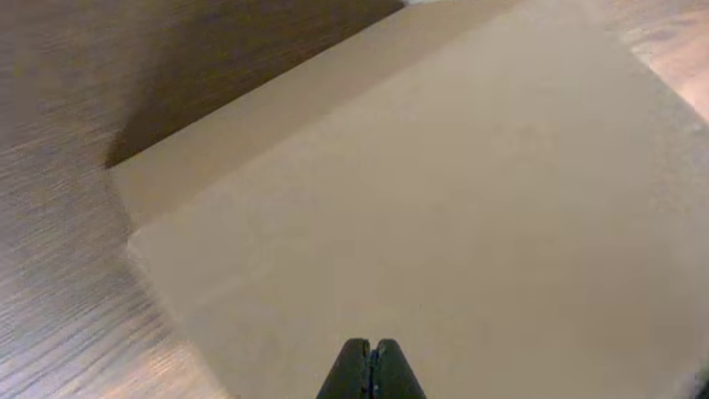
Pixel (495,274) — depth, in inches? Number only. 5.6
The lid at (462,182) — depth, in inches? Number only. 5.9
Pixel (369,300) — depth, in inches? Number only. 5.3
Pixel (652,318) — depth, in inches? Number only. 5.5
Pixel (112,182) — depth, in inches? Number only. 8.5
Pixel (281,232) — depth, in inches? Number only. 5.5
